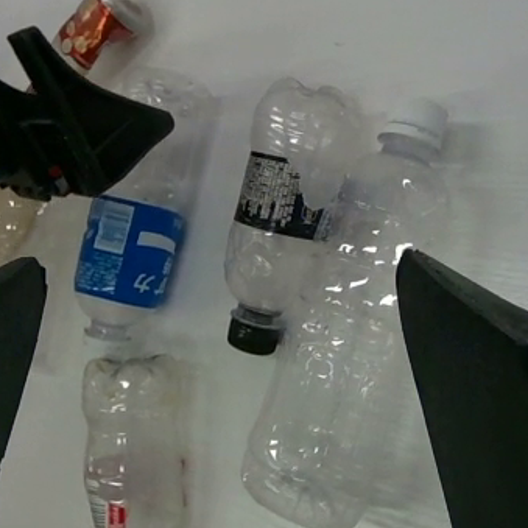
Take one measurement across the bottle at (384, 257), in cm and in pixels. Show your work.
Real span ≈ 21.0 cm
Opposite edges: (292, 521), (438, 106)
Apparent span = √((438 − 292)² + (521 − 106)²) = 440 px
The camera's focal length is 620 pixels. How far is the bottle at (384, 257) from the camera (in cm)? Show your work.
Distance = focal length × real span / apparent span = 620 × 21.0 / 440 = 29.6 cm
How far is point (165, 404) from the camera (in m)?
0.36
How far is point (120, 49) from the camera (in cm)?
55.9
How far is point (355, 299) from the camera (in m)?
0.34
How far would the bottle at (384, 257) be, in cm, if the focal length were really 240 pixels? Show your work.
Distance = focal length × real span / apparent span = 240 × 21.0 / 440 = 11.5 cm
